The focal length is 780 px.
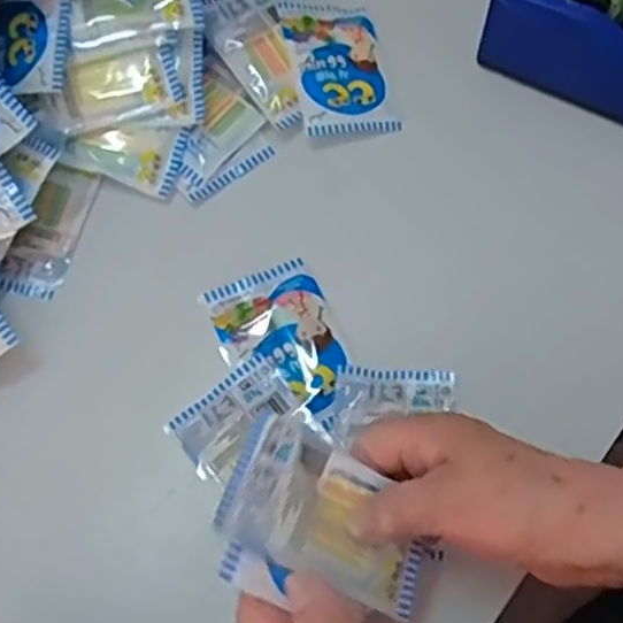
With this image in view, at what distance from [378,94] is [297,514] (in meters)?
0.288

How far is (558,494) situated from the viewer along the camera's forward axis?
0.304 metres

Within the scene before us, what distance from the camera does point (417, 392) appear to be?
0.432 metres

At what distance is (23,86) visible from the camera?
462mm

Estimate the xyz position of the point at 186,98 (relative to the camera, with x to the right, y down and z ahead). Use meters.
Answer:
(-0.076, -0.130, 0.482)

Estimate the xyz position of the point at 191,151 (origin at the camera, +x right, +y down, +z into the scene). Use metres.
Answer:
(-0.074, -0.099, 0.489)

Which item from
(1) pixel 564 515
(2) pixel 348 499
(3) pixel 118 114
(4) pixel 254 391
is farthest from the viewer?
(3) pixel 118 114

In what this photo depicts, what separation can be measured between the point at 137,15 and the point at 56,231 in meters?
0.138

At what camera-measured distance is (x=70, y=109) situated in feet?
1.578

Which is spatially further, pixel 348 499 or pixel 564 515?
pixel 348 499

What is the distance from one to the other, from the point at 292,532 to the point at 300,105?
276 mm

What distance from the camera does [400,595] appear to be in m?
0.350

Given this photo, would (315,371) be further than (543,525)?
Yes

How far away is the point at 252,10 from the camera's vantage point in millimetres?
518

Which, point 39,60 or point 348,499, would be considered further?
point 39,60

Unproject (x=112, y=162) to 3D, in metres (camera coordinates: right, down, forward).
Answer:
(-0.121, -0.090, 0.482)

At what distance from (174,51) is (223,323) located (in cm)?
16.9

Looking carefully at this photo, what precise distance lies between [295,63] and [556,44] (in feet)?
0.536

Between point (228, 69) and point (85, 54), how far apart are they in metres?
0.086

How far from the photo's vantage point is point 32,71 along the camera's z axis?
0.463 meters

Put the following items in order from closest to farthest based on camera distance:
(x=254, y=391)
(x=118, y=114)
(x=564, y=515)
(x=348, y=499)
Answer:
(x=564, y=515) < (x=348, y=499) < (x=254, y=391) < (x=118, y=114)

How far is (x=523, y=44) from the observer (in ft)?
1.593

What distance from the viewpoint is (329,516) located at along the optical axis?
34.7cm
